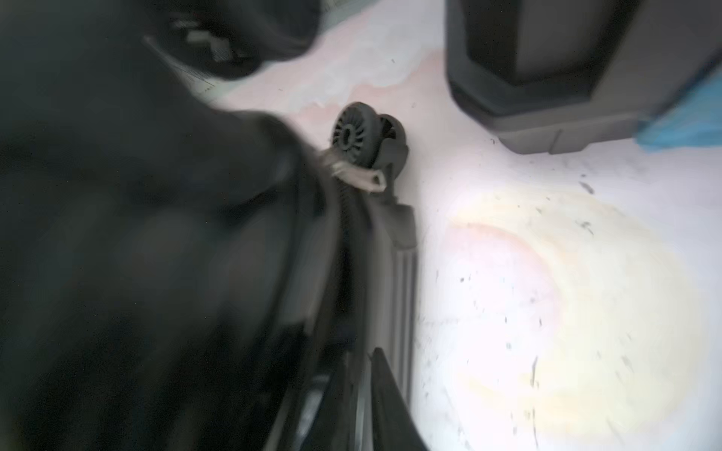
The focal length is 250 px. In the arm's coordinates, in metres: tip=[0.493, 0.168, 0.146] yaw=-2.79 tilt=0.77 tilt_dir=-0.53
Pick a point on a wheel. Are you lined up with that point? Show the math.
Wheel: pixel (354, 134)
Going straight down, the gripper lands at: (440, 307)
Offset right in the picture ≈ -0.042 m
Offset up in the picture ≈ 0.118 m
Picture right, in the arm's axes = (cos(yaw), sin(yaw)) = (cos(-2.79), sin(-2.79)) = (-0.939, -0.344)
Picture up, in the arm's axes = (-sin(yaw), cos(yaw)) = (0.344, -0.939)
Move = offset right · picture right + offset up · picture up = -0.042 · (-0.939, -0.344) + 0.118 · (0.344, -0.939) = (0.080, -0.096) m
Target = tip + move = (0.493, 0.168) + (0.080, -0.096) = (0.573, 0.072) m
Distance to move = √(0.080² + (-0.096)²) = 0.125 m
Lined up (within 0.02 m)? 0.125 ≥ 0.02, so no
